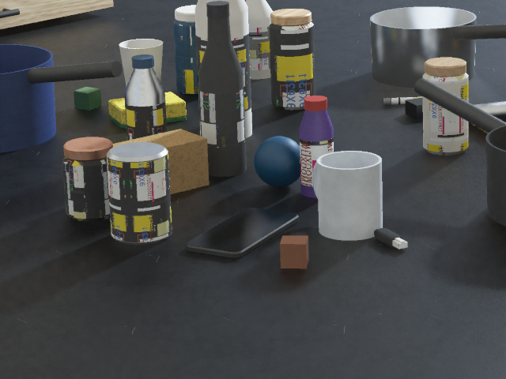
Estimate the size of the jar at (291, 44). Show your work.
Real span ≈ 15.2 cm
Endpoints: (290, 8), (293, 109)
Span in pixels = √((293 - 290)² + (109 - 8)²) = 101 px
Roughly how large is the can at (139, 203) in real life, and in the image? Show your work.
Real span ≈ 12.5 cm
Endpoints: (136, 142), (142, 244)
Span in pixels = √((142 - 136)² + (244 - 142)²) = 102 px
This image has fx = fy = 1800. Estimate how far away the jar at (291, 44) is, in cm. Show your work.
Depth = focal length × real span / span in pixels = 1800 × 15.2 / 101 = 270.9 cm
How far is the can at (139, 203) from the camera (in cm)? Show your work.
Depth = focal length × real span / span in pixels = 1800 × 12.5 / 102 = 220.6 cm
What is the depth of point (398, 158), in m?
2.478
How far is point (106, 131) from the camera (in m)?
2.659
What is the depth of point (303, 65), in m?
2.716
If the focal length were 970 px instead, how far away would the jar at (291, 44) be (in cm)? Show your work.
Depth = focal length × real span / span in pixels = 970 × 15.2 / 101 = 146.0 cm
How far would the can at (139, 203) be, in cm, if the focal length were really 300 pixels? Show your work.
Depth = focal length × real span / span in pixels = 300 × 12.5 / 102 = 36.8 cm
